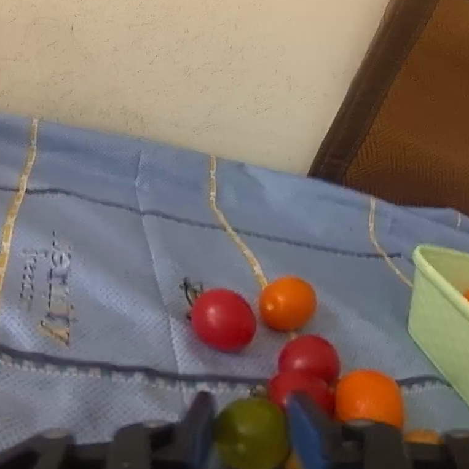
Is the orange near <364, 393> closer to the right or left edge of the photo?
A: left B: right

B: right

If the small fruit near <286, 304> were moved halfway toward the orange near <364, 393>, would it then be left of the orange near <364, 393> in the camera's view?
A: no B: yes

B: yes

